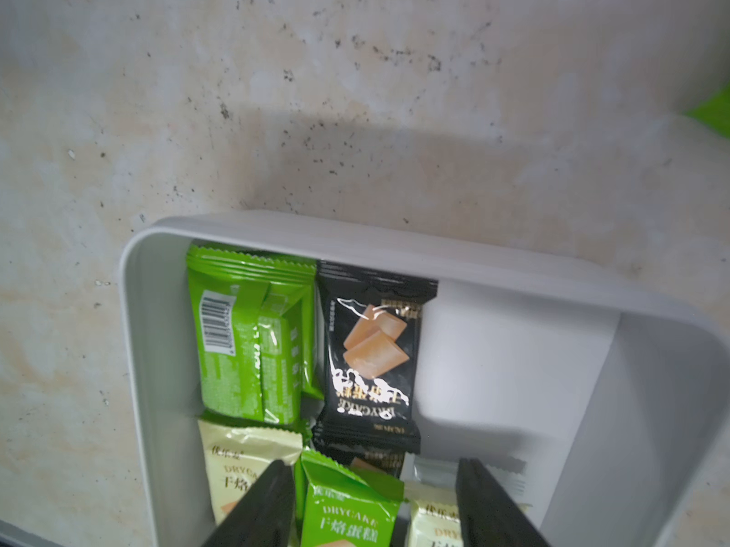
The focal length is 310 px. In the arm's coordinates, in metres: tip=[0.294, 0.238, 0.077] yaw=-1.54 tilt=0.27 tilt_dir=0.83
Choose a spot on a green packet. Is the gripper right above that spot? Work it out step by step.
Green packet: pixel (347, 513)
Where the gripper would land: (398, 377)
Error right in the picture ≈ -0.020 m
Error up in the picture ≈ -0.058 m
Picture right, in the arm's axes = (cos(yaw), sin(yaw)) = (cos(-1.54), sin(-1.54)) = (0.031, -1.000)
Picture up, in the arm's axes = (-sin(yaw), cos(yaw)) = (1.000, 0.031)
Move = error right × picture right + error up × picture up = -0.020 × (0.031, -1.000) + (-0.058) × (1.000, 0.031) = (-0.059, 0.018) m
New position = tip + move = (0.294, 0.238) + (-0.059, 0.018) = (0.235, 0.256) m
Length of the move = √((-0.059)² + 0.018²) = 0.062 m
Lined up (within 0.02 m)? 0.062 ≥ 0.02, so no
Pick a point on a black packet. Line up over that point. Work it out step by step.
Black packet: pixel (372, 361)
Where the gripper would land: (398, 377)
Error right in the picture ≈ -0.012 m
Error up in the picture ≈ 0.007 m
Picture right, in the arm's axes = (cos(yaw), sin(yaw)) = (cos(-1.54), sin(-1.54)) = (0.031, -1.000)
Picture up, in the arm's axes = (-sin(yaw), cos(yaw)) = (1.000, 0.031)
Move = error right × picture right + error up × picture up = -0.012 × (0.031, -1.000) + 0.007 × (1.000, 0.031) = (0.007, 0.012) m
New position = tip + move = (0.294, 0.238) + (0.007, 0.012) = (0.301, 0.250) m
Length of the move = √(0.007² + 0.012²) = 0.014 m
Lined up before the move (within 0.02 m)? 0.014 < 0.02, so yes
